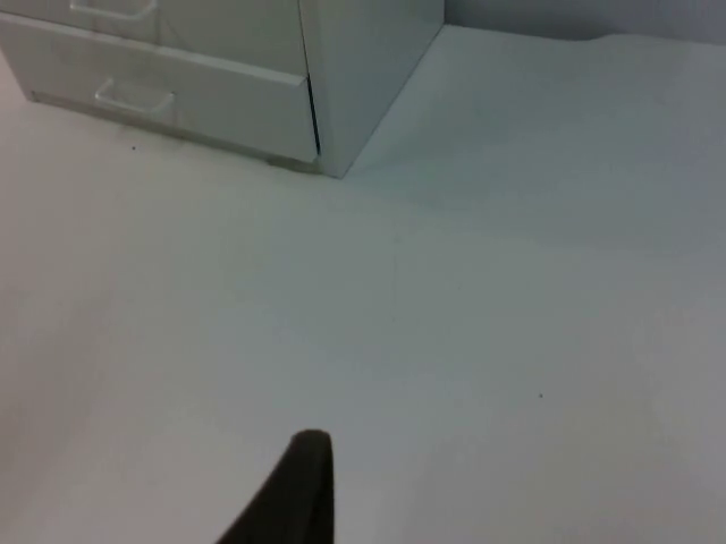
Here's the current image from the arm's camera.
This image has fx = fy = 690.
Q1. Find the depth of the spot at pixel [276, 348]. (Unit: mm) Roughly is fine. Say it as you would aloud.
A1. four hundred seventy-eight millimetres

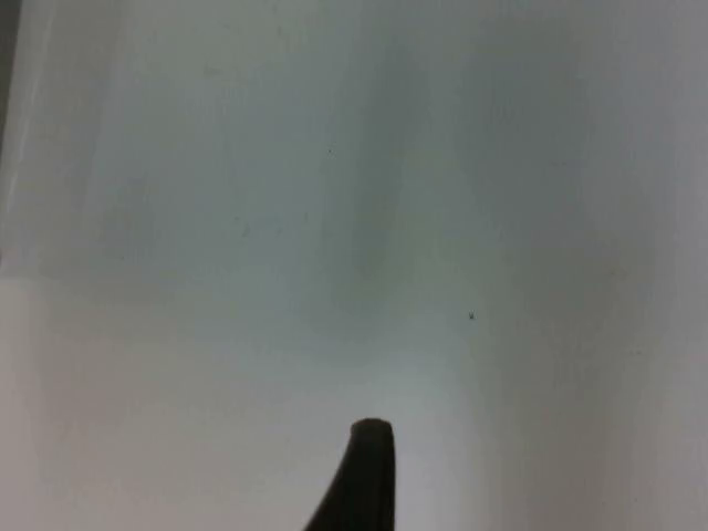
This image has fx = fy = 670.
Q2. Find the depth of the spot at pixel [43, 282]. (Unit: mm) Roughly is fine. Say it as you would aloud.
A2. three hundred thirty-two millimetres

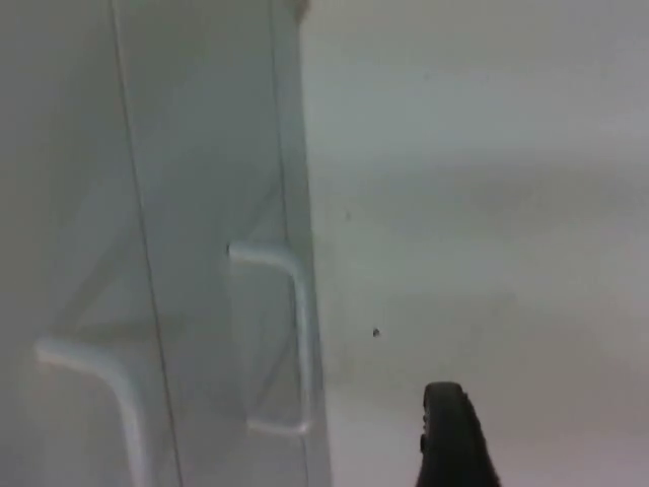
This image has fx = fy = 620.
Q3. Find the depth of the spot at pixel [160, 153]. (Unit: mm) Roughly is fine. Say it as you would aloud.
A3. one hundred seventy-two millimetres

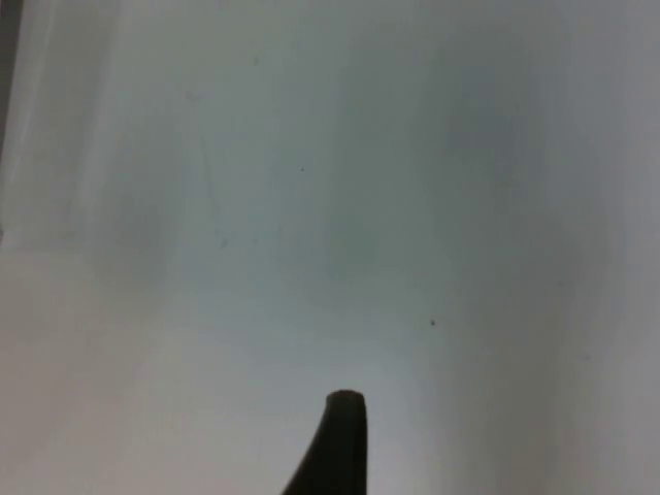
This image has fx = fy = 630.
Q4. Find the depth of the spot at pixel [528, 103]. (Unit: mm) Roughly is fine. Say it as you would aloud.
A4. three hundred eight millimetres

